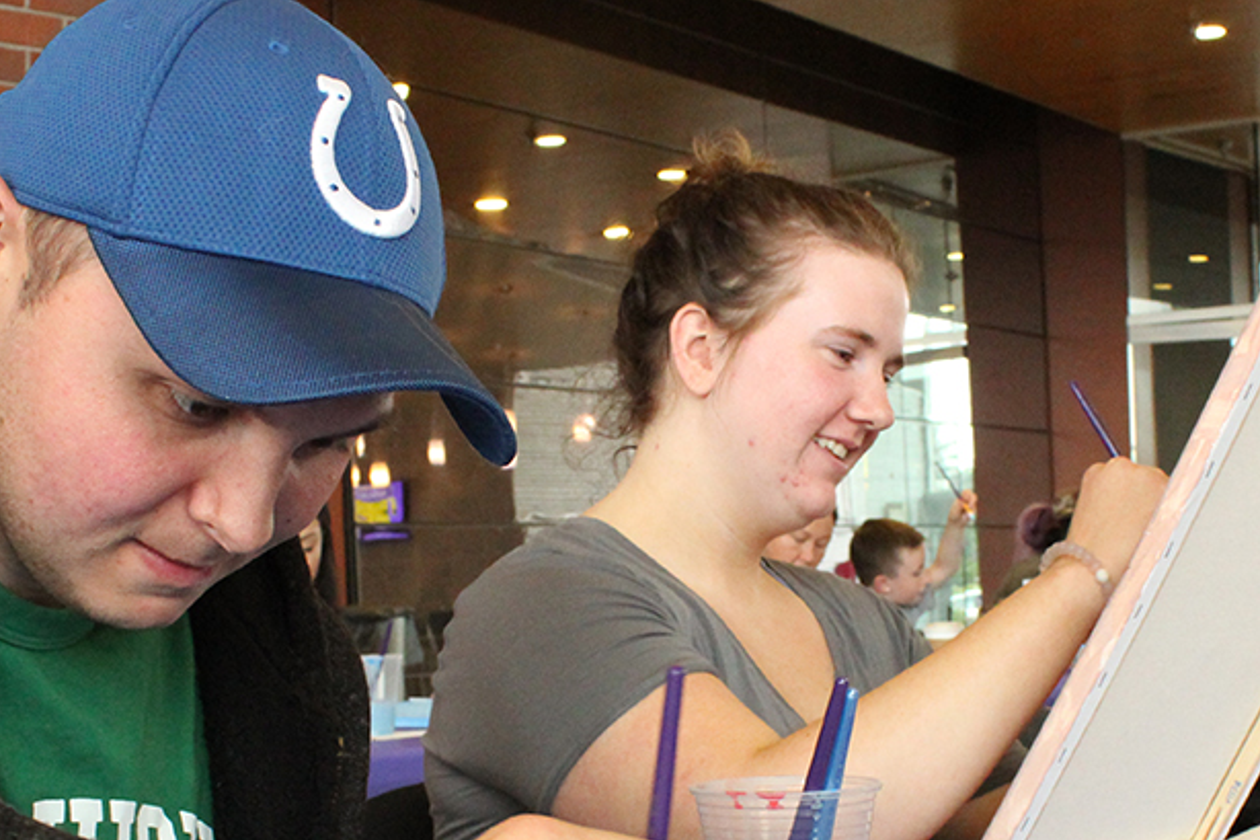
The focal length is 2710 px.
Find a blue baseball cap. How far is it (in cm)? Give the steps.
Location: (247, 200)
Edge pixels: (64, 31), (514, 442)
Size in the image = √((514 - 64)² + (442 - 31)²) = 609 px
Physical size ≈ 24.0 cm
Depth = focal length × physical size / size in the image = 2710 × 24.0 / 609 = 106.8 cm
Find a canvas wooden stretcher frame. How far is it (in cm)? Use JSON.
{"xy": [1248, 547], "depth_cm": 148.7}
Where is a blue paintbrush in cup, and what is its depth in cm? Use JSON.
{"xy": [815, 812], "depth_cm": 121.1}
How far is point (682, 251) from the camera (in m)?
1.806
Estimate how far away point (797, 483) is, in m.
1.771
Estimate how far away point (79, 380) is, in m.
1.089
